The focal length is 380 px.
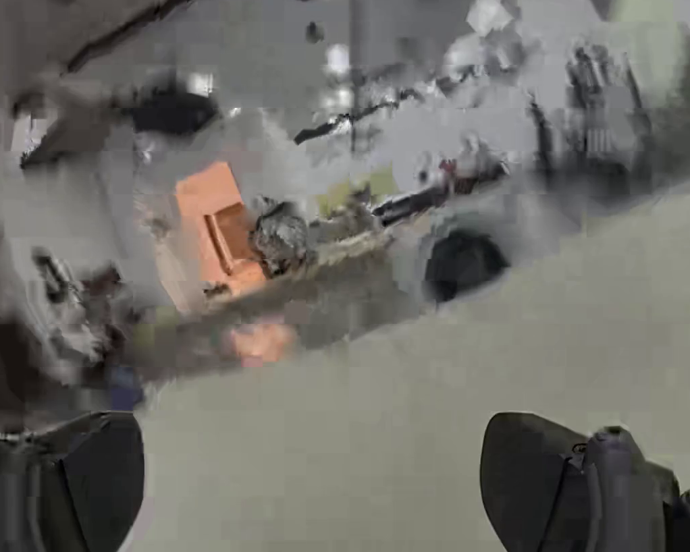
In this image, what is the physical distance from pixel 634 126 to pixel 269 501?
521.5cm

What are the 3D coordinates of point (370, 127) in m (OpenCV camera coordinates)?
(0.533, -2.893, 7.137)

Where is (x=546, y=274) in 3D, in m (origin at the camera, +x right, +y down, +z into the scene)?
(0.504, 0.006, 0.885)

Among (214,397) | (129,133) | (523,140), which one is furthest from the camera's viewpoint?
(523,140)

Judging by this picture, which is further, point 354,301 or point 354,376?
point 354,301

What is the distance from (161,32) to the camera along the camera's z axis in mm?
5526

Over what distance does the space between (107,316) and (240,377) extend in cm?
488.4

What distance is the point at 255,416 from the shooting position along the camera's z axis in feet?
2.32

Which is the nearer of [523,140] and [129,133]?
[129,133]

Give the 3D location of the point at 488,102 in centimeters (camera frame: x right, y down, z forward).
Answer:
(288.1, -330.4, 672.0)

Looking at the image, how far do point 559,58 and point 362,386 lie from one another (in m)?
7.31

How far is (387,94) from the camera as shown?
272.99 inches

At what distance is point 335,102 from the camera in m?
7.18

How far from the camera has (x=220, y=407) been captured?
2.590 ft

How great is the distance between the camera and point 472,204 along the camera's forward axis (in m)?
1.46

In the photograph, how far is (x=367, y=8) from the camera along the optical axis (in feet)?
20.84

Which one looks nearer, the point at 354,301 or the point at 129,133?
the point at 354,301

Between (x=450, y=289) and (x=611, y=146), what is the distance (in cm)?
367.8

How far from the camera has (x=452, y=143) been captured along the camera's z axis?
703.8 centimetres

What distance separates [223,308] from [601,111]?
454.0cm

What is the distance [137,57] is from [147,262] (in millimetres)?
3929

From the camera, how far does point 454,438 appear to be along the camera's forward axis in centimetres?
47.8

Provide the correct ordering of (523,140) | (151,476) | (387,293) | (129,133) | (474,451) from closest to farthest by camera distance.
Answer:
(474,451), (151,476), (387,293), (129,133), (523,140)
